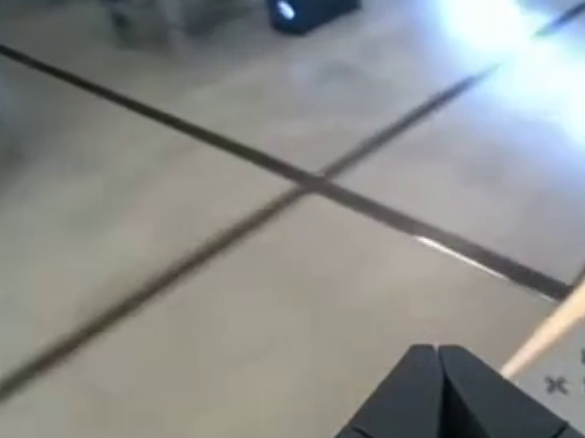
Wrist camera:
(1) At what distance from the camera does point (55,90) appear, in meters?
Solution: The camera is 3.207 m from point (55,90).
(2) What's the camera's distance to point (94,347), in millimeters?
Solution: Point (94,347) sits about 1680 mm away.
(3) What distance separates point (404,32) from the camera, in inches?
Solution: Approximately 121.9 in.
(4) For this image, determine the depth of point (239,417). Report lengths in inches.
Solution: About 54.6 in.
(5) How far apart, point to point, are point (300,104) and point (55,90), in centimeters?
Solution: I get 127.5 cm.
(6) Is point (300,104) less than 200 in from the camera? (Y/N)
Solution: Y
